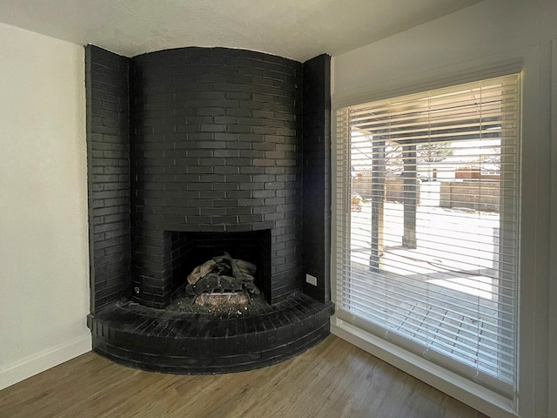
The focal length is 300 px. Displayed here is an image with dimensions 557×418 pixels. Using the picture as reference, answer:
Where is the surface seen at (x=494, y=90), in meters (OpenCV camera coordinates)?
(1.22, -0.67, 1.67)

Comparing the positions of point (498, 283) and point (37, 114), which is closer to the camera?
point (498, 283)

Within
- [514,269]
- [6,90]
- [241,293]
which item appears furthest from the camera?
[241,293]

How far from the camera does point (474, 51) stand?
171cm

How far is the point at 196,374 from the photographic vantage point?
206cm

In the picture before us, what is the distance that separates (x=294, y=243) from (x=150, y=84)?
1760mm

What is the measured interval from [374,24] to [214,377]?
259cm

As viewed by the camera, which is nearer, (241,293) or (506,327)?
(506,327)

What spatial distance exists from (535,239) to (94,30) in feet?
9.65

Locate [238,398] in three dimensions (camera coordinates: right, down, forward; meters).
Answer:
(-0.25, 1.17, 1.83)

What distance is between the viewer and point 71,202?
223 cm

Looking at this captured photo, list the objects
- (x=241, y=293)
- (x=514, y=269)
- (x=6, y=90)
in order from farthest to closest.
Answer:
(x=241, y=293) → (x=6, y=90) → (x=514, y=269)

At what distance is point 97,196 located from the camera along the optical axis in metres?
2.32

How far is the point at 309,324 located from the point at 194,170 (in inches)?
59.5

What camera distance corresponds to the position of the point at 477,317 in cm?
176

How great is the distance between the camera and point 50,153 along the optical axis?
2.11m

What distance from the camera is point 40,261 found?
209cm

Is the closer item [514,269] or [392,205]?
[514,269]

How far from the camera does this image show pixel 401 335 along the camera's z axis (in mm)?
2131

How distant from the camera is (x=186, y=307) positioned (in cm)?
246

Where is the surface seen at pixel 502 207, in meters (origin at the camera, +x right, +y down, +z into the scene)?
(1.25, -0.01, 1.65)

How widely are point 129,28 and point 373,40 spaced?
1.69 m

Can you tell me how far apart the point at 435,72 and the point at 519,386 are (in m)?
1.85
